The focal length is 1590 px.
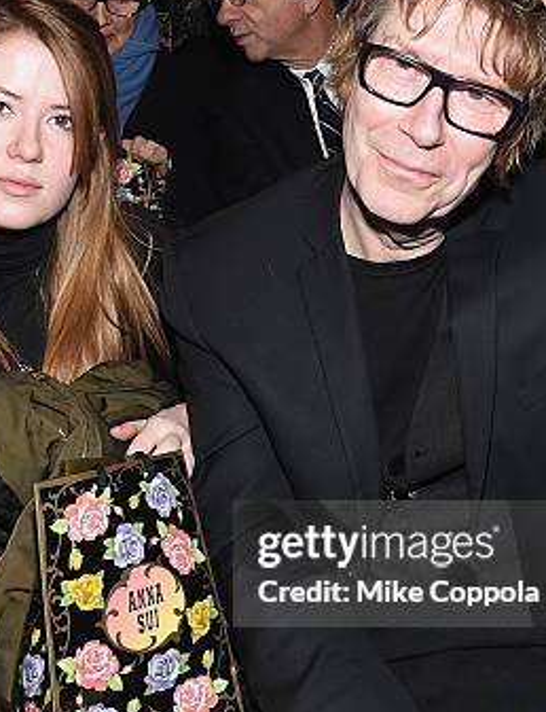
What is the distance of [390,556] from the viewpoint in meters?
1.86

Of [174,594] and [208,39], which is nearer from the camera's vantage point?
[174,594]

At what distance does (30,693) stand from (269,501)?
40 cm

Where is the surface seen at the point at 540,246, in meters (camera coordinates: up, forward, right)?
(0.13, 1.88, 0.32)

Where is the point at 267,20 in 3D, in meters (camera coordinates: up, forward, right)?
(0.73, 3.44, -0.01)

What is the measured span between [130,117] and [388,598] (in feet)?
6.48

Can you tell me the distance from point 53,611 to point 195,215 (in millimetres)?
1959

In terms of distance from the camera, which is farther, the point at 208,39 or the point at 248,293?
the point at 208,39

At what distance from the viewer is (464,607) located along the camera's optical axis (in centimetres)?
179

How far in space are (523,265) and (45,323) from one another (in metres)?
0.66

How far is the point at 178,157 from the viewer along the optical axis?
138 inches

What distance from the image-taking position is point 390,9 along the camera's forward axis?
5.94 ft

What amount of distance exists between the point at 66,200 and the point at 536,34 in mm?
696

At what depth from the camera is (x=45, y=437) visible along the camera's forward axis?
5.60 ft

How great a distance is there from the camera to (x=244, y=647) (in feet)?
5.80

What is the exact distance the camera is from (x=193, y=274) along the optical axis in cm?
192

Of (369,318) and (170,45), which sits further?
(170,45)

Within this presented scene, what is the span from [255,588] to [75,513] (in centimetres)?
31

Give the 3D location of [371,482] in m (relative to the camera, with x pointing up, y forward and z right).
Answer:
(-0.15, 1.86, 0.12)

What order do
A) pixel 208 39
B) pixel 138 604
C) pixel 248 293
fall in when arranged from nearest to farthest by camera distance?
pixel 138 604 < pixel 248 293 < pixel 208 39

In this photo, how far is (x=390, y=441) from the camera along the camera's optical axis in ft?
6.26

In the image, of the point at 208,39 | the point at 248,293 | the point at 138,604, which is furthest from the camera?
the point at 208,39

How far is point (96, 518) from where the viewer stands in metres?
1.58
